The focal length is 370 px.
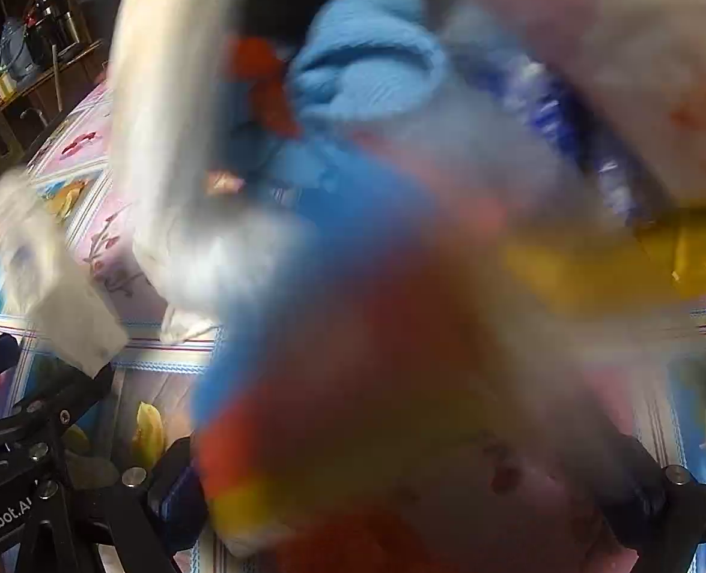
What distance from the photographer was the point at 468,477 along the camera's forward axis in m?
0.10

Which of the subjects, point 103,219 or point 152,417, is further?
point 103,219

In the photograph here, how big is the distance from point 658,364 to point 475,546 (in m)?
0.10

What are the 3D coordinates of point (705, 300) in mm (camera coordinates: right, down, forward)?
(159, 6, 111)

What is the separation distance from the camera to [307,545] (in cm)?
8.6

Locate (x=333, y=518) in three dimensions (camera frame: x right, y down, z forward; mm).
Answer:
(-8, 65, 90)

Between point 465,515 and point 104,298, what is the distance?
0.18 m

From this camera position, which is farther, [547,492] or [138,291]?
[138,291]

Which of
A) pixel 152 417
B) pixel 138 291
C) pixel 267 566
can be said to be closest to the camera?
pixel 267 566

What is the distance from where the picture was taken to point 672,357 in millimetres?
103

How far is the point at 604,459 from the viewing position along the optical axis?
0.07 meters

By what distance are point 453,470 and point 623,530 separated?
0.179 feet

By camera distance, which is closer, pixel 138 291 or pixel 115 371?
pixel 115 371

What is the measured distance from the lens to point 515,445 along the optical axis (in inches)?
3.87

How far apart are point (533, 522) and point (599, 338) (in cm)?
7.0

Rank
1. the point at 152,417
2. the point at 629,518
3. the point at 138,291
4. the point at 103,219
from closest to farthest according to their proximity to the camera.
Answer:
the point at 629,518, the point at 152,417, the point at 138,291, the point at 103,219

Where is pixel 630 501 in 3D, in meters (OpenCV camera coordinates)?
(0.058, 0.047, 0.053)

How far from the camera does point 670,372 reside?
0.330 ft

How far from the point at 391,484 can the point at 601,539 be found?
0.235 ft

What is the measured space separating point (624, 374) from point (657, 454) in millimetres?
34

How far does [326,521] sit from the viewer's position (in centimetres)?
9.0

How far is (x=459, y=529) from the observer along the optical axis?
8.8 centimetres

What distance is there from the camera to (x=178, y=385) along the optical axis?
126 mm
